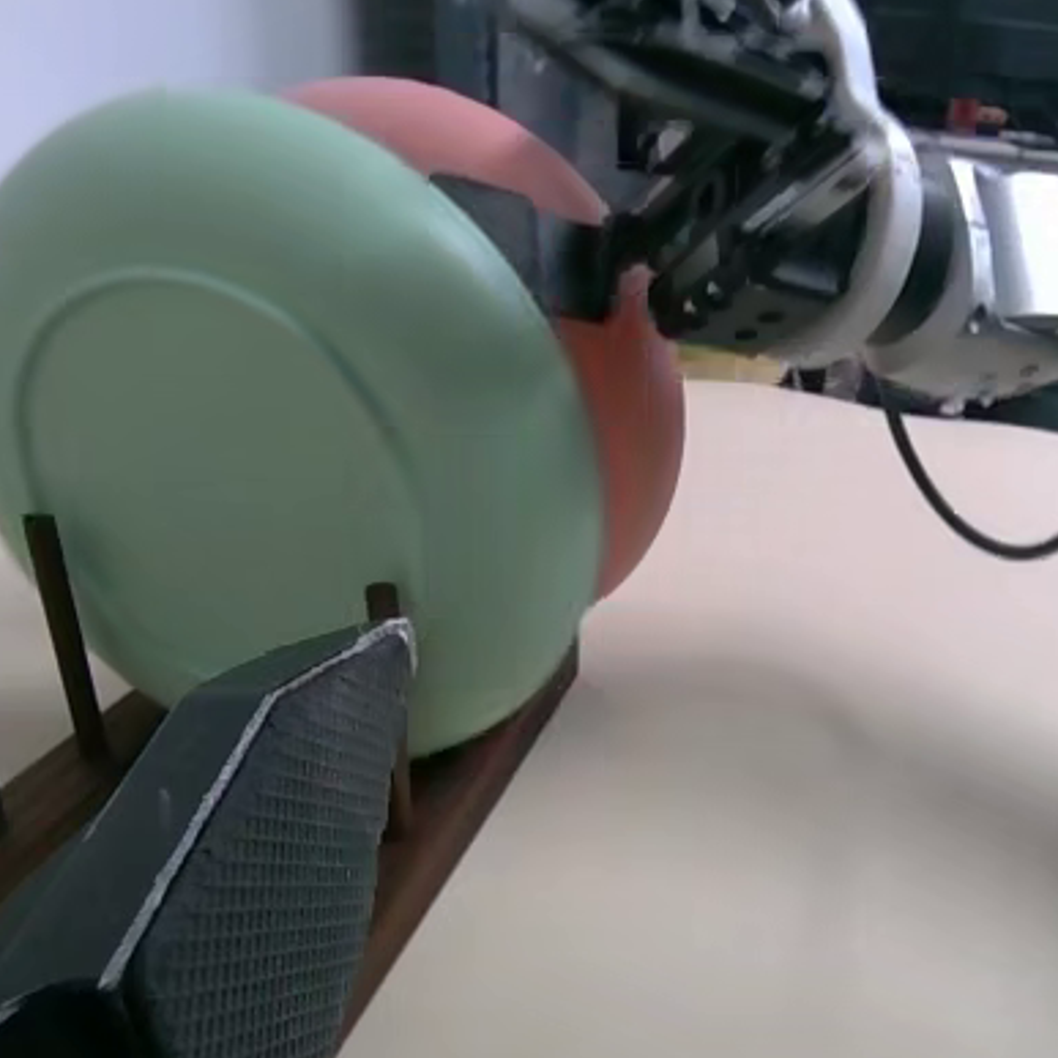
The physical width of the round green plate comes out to 17.9 cm.
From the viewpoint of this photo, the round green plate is 24.7 cm away.
